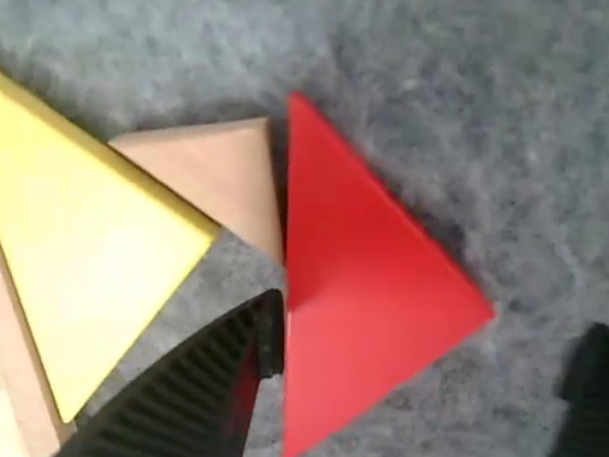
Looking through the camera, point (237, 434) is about 0.098 meters away.
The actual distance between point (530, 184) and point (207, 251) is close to 0.081 meters.
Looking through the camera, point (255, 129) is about 0.119 meters away.
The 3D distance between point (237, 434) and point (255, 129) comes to 0.062 meters.
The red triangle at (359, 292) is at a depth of 0.131 meters.
